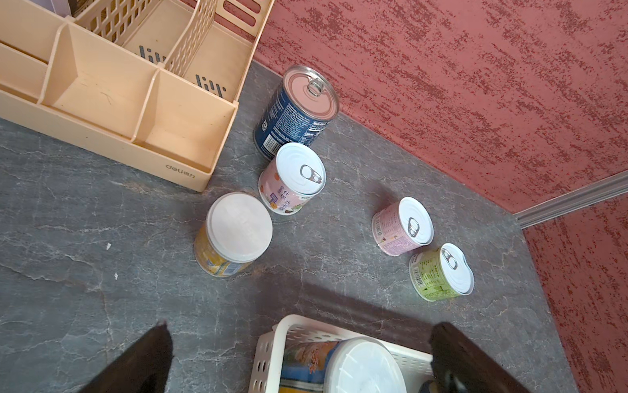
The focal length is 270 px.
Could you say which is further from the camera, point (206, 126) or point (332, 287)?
point (332, 287)

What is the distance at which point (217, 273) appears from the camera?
0.954 feet

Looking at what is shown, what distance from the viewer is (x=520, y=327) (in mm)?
578

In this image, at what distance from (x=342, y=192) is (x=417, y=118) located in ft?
0.887

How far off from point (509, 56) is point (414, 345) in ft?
1.569

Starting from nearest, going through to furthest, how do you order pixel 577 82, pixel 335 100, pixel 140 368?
pixel 140 368, pixel 335 100, pixel 577 82

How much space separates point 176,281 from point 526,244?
2.803 feet

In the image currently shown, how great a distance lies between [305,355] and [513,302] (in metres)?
0.580

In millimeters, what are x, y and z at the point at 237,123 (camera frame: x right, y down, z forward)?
(-119, -106, 407)

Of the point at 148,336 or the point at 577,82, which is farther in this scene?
the point at 577,82

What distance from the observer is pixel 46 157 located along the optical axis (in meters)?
0.258

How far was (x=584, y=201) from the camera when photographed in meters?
0.724

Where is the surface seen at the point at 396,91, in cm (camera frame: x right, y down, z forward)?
(16.6, -20.2, 55.2)

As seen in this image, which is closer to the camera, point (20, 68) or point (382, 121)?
point (20, 68)

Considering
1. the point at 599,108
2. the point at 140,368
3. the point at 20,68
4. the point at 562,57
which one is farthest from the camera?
the point at 599,108

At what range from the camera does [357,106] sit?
0.588 metres

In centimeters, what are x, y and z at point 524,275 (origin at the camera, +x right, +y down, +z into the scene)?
(49.8, 17.4, 67.8)

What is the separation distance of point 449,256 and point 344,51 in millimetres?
380

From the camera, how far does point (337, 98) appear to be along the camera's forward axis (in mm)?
379

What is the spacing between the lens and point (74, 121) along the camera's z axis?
0.795 ft

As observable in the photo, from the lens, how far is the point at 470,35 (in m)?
0.455

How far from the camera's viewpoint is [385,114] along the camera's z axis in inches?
23.61

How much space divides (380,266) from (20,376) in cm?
40.9
